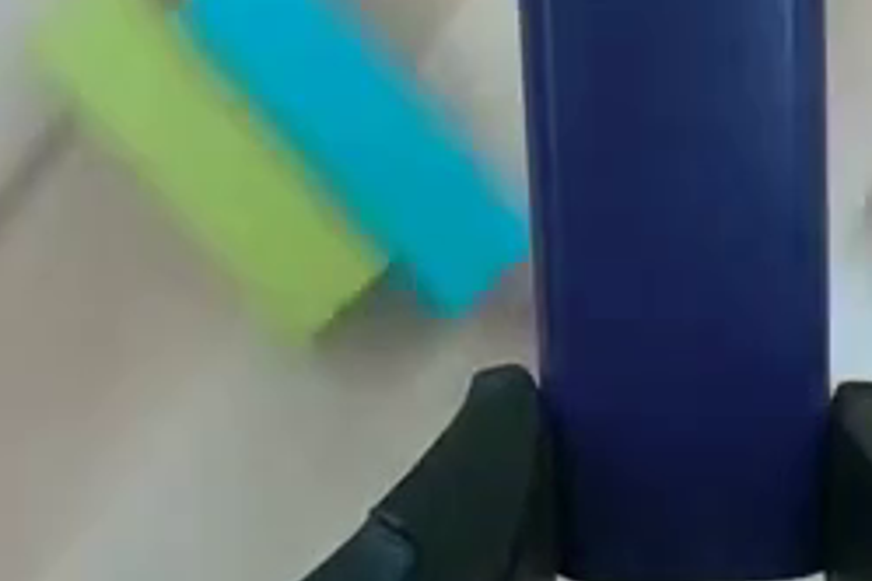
<question>If you rotated this photo by 180 degrees, would the yellow-green block at [169, 117] be the lower of the two, compared with the cyan block at [271, 15]?</question>
<answer>no</answer>
<question>To drag a selection box from the center of the yellow-green block at [169, 117] to the center of the cyan block at [271, 15] in top-origin pixel coordinates, would the y displacement be positive or negative?</question>
<answer>negative</answer>
<question>Which half of the frame is the worse place to drop a tool that must not touch the cyan block at [271, 15], right or left?</question>
<answer>left</answer>
